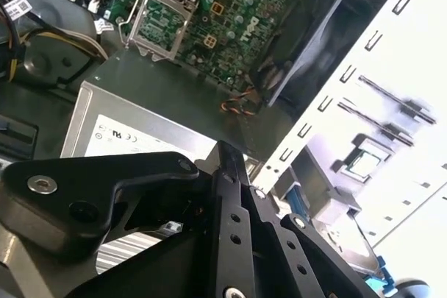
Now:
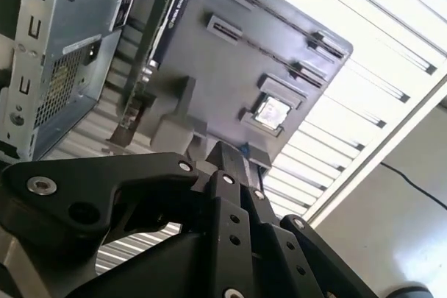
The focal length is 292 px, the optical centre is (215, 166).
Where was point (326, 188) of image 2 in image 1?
[391, 219]
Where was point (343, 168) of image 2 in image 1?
[409, 203]
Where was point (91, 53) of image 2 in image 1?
hidden
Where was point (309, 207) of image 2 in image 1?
[374, 234]
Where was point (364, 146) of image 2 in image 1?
[429, 185]
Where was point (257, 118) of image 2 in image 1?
[351, 169]
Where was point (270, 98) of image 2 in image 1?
[365, 154]
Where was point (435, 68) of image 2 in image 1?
out of view
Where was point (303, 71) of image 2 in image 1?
[400, 134]
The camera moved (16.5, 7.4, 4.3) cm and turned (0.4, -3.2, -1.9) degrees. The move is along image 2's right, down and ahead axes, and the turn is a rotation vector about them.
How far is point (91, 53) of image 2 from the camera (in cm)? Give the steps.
Same point in image 1: hidden, so can't triangulate
Estimated depth ~ 29.8 cm
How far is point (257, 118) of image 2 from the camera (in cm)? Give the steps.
Same point in image 1: (351, 169)
Lens distortion: small
With the camera's turn undone = (351, 169) rotated by (-0.4, 3.2, 1.9) degrees = (371, 176)
Disparity in x = 371 - 257 = 114 px
Pixels from centre = 371 - 215 = 156 px
Depth = (focal length * move right - pixels from centre * move ahead) / disparity = (292 * 16.5 - 156 * 4.3) / 114 = (4818 - 670.8) / 114 = 4147.2 / 114 = 36.4 cm
